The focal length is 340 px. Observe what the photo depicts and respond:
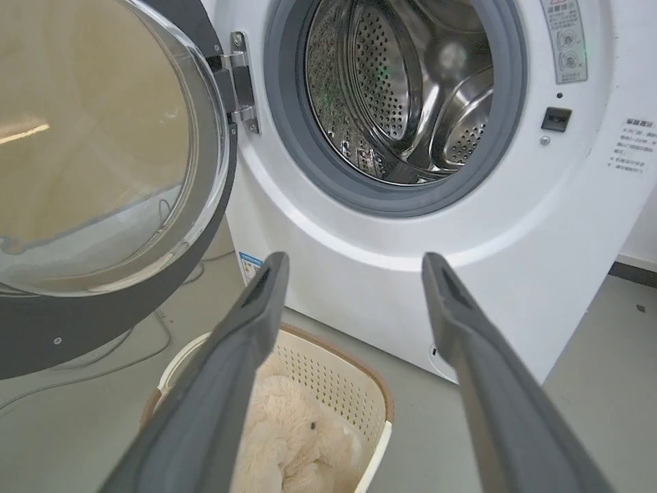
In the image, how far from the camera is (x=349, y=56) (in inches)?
28.26

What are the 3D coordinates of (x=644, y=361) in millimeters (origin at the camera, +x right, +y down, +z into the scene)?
(624, 228, 616)

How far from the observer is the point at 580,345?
65.6 centimetres

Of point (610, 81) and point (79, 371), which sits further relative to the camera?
point (79, 371)

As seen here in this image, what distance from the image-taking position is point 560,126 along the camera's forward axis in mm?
312

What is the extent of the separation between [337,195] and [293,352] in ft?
0.863

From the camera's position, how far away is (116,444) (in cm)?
56.2

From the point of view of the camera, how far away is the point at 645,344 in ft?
2.118

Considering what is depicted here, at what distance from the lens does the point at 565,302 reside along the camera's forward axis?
15.28 inches

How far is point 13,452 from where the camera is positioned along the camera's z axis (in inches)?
21.89

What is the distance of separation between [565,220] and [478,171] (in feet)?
0.345

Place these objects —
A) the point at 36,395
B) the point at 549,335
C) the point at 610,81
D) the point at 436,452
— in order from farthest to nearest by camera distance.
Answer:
1. the point at 36,395
2. the point at 436,452
3. the point at 549,335
4. the point at 610,81

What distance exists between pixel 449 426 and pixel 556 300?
0.955 ft

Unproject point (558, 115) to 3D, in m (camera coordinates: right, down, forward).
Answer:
(0.222, -0.127, 0.310)

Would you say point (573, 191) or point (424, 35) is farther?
point (424, 35)

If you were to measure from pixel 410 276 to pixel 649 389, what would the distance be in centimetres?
51.9

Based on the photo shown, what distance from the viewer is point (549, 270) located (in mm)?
378

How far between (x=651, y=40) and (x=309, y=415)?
475 mm

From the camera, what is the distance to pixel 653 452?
48.6 cm

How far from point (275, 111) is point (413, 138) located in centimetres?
40.7

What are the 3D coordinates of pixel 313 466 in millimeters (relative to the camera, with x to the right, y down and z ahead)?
(-17, 253, 390)

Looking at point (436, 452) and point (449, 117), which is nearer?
point (436, 452)

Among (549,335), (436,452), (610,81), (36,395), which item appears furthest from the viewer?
(36,395)
